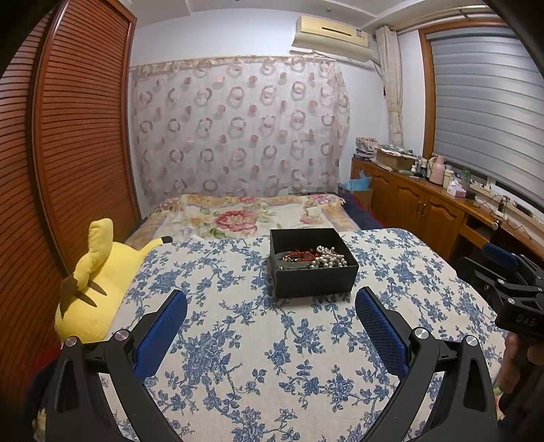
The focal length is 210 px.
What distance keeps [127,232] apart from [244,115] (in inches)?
60.33

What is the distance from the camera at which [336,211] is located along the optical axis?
4.340ft

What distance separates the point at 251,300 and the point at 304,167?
2063mm

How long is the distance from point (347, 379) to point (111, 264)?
2.069ft

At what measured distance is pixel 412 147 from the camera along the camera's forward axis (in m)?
1.671

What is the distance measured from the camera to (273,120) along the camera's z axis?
1.911 metres

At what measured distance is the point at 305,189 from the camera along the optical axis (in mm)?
2292

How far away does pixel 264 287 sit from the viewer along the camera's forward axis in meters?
0.337

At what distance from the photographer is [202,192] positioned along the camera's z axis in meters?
2.115

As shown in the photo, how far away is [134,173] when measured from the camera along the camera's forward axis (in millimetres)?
1816

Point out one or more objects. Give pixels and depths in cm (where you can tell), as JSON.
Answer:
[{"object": "red beaded strand", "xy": [299, 254]}, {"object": "black box", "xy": [313, 268]}, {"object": "yellow plush toy", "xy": [99, 282], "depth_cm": 41.8}]

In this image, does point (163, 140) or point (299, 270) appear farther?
point (163, 140)

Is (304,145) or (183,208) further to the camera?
(304,145)

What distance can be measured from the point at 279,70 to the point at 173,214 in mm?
1738

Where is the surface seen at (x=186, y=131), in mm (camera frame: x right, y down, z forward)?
(-854, -1001, 1797)

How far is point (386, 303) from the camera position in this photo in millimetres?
293

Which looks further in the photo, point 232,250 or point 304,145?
point 304,145

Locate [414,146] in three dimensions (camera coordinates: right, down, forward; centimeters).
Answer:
(146.4, -87.6, 164.6)
